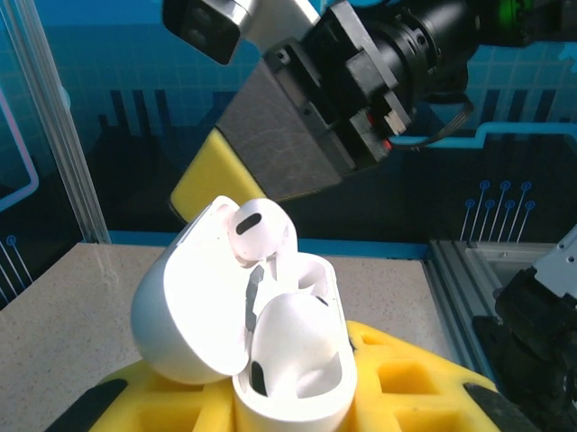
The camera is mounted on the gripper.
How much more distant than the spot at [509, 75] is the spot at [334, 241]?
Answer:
18.6 centimeters
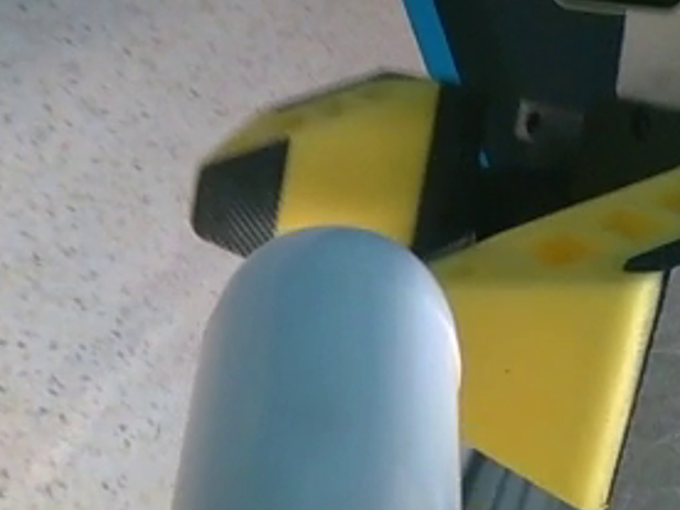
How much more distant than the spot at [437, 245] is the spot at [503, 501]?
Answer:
39.4 centimeters
